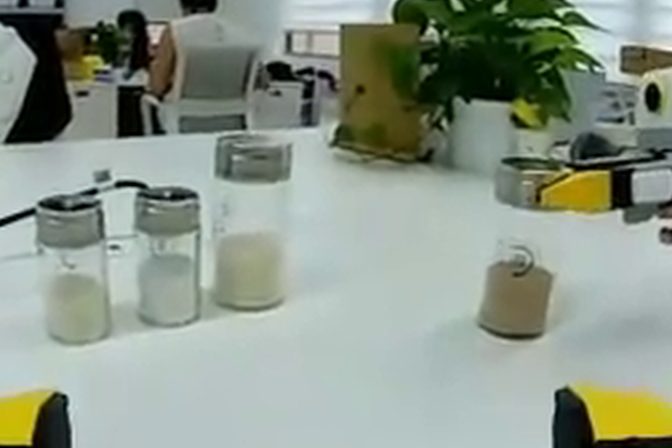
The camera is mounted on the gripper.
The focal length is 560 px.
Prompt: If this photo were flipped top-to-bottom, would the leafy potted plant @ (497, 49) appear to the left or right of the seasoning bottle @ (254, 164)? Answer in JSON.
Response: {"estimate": "right"}

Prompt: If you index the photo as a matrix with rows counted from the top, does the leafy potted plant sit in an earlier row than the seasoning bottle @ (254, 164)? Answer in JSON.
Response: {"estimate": "yes"}

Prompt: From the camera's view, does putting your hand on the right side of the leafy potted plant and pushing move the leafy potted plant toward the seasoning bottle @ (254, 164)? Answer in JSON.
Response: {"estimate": "yes"}

